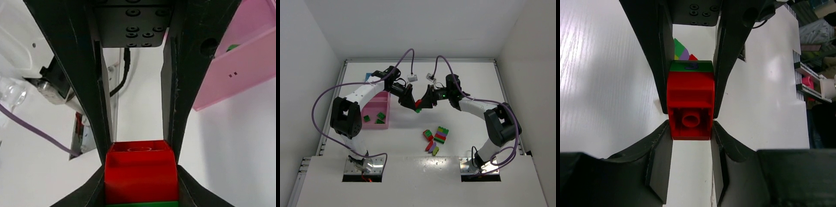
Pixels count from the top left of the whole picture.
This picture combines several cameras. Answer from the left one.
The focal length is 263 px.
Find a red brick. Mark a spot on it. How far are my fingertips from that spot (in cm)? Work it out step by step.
Where the fingertips would meet: at (141, 172), depth ≈ 14.9 cm
Red brick: at (142, 174), depth ≈ 11.3 cm
Forward = object depth − fingertip depth = 11.3 − 14.9 = -3.6 cm
Right of the fingertips ≈ 0.1 cm
Down from the fingertips ≈ -0.4 cm
Straight-line distance = √(forward² + right² + down²) = √((-3.6)² + 0.1² + (-0.4)²) = 3.6 cm
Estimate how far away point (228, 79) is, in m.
0.337
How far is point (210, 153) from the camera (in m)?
0.347
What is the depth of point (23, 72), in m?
0.416
